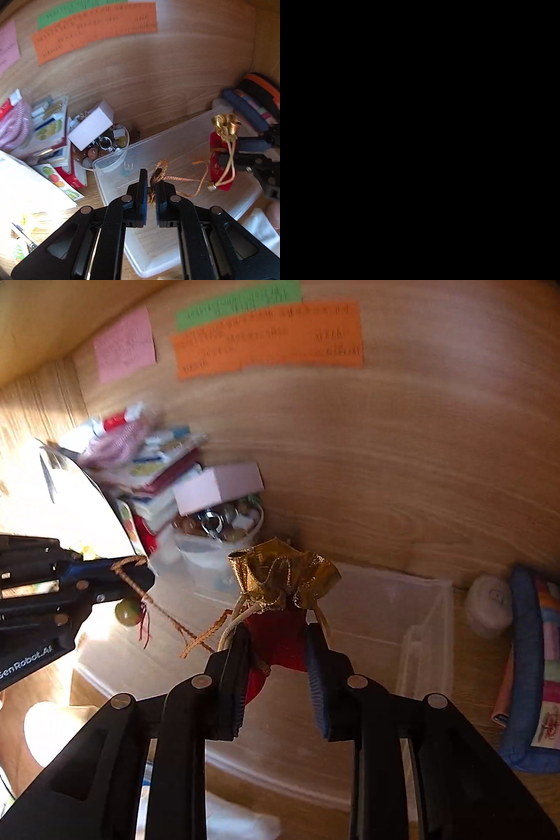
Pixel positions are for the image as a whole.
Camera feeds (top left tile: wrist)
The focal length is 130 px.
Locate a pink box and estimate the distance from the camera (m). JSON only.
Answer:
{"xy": [91, 128], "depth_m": 0.180}

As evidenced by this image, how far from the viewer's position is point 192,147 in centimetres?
22.8

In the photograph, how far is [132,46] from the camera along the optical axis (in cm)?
17.3

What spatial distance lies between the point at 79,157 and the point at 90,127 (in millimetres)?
53

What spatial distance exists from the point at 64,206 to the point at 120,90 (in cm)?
22.8

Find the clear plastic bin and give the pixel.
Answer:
(173, 138)

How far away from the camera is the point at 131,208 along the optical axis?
0.254ft

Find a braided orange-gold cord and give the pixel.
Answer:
(158,176)

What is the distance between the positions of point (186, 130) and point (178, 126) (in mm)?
20

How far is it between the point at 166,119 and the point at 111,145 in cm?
14.7

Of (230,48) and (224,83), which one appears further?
(224,83)

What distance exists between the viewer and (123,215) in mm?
71

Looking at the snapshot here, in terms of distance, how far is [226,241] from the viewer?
0.038 metres

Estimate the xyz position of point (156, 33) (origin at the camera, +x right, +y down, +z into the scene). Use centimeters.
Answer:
(2.2, -17.3, 16.3)

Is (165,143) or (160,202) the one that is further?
(165,143)

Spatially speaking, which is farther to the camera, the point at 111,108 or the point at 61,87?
the point at 111,108

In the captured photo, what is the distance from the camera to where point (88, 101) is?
0.220 meters

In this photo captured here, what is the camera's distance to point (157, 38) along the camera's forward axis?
16.9 centimetres

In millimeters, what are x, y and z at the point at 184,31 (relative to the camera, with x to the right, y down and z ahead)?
(72, -192, 164)

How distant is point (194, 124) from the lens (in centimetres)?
20.1
